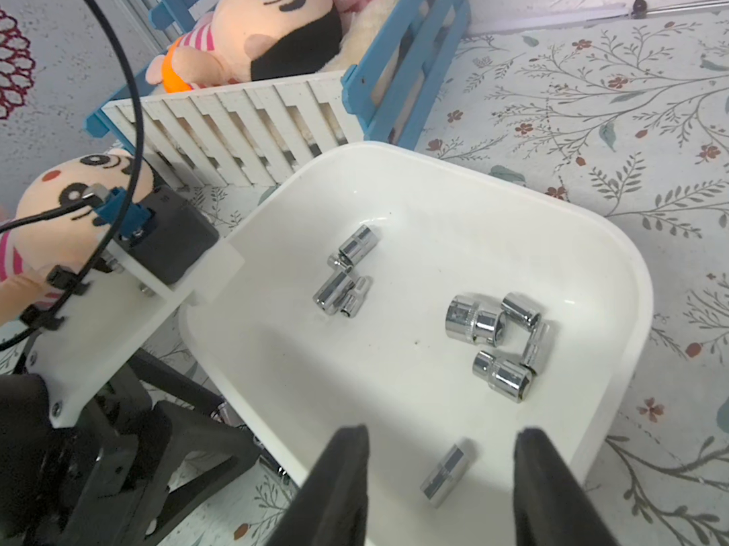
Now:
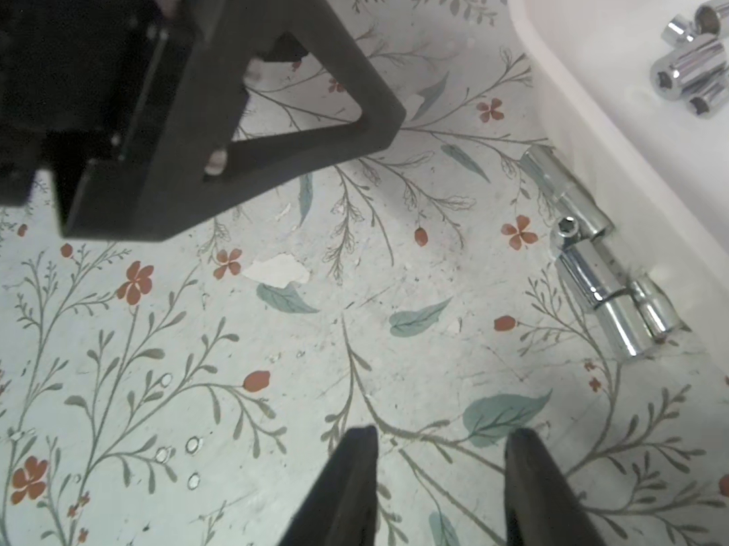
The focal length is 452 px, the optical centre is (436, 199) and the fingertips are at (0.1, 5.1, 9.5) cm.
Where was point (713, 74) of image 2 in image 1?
[347, 291]
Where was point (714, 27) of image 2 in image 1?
[348, 259]
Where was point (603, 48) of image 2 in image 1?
[280, 302]
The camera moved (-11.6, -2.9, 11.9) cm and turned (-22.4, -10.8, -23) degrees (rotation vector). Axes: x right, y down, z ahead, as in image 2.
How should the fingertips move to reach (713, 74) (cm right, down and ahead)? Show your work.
Same point in image 1: (347, 291)
Lens distortion: small
Without the rotation = (347, 291) rotated by (22.4, 10.8, 23) degrees = (439, 91)
Shift in x = 439 - 713 = -274 px
Pixels from centre = 439 - 436 = 3 px
Depth = (focal length · move right - pixels from centre · move ahead) / shift = (452 · (-11.6) - 3 · 11.9) / (-274) = (-5243.2 - 35.7) / (-274) = -5278.9 / (-274) = 19.3 cm
Right of the camera ≈ 11.9 cm
Down from the camera ≈ -5.0 cm
From the fingertips = (right, down, depth) - fingertips = (11.9, -5.0, 19.3) - (0.1, 5.1, 9.5) = (11.8, -10.1, 9.8) cm
If I closed now, would that point be between the fingertips? no
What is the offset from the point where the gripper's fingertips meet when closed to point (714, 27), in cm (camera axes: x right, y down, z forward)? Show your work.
Same point in image 1: (348, 259)
Lens distortion: small
Without the rotation = (348, 259) rotated by (22.4, 10.8, 23) degrees = (451, 61)
Shift in x = 451 - 714 = -263 px
Pixels from centre = 451 - 436 = 15 px
Depth = (focal length · move right - pixels from centre · move ahead) / shift = (452 · (-11.6) - 15 · 11.9) / (-263) = (-5243.2 - 178.5) / (-263) = -5421.7 / (-263) = 20.6 cm
Right of the camera ≈ 12.7 cm
Down from the camera ≈ -7.3 cm
From the fingertips = (right, down, depth) - fingertips = (12.7, -7.3, 20.6) - (0.1, 5.1, 9.5) = (12.6, -12.4, 11.1) cm
If I closed now, would that point be between the fingertips? no
